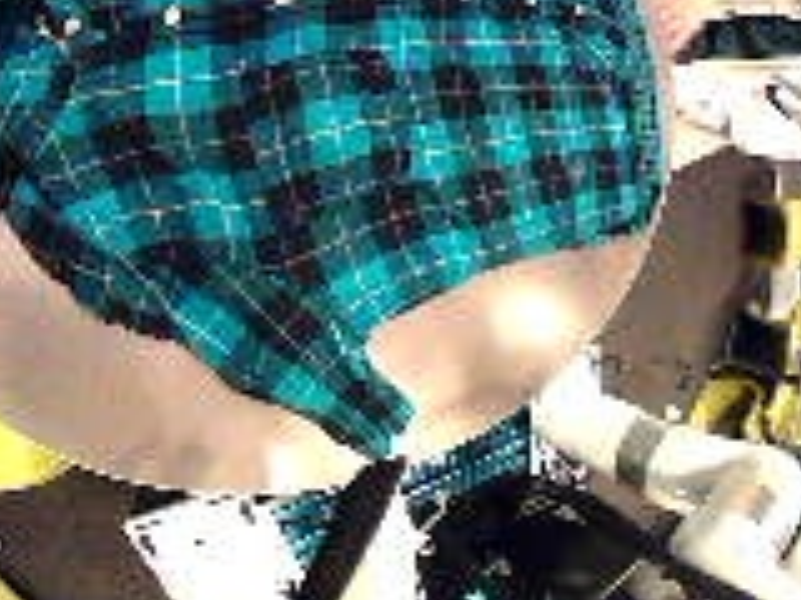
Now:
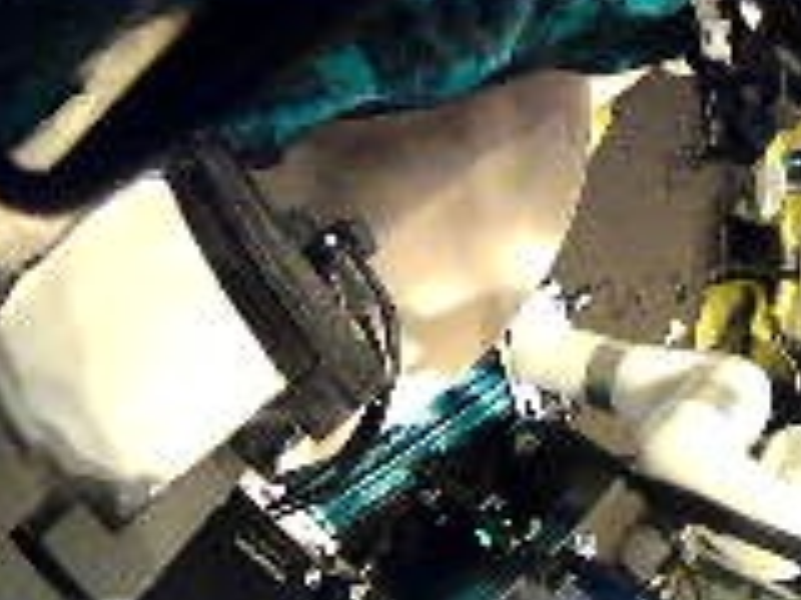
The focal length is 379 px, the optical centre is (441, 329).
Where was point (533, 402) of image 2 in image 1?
[548, 464]
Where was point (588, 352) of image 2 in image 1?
[625, 423]
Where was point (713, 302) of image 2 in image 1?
[710, 395]
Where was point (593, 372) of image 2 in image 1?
[628, 445]
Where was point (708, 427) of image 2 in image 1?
[744, 515]
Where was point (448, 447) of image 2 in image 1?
[452, 497]
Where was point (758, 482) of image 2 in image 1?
[786, 573]
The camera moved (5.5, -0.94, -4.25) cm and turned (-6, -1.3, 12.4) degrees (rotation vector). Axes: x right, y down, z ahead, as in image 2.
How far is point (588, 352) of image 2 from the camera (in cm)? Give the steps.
Match in image 1: (625, 423)
Lens distortion: too large to triangulate
Estimated depth: about 44.6 cm
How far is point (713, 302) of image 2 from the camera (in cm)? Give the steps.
Match in image 1: (710, 395)
Lens distortion: too large to triangulate
Estimated depth: about 235.9 cm
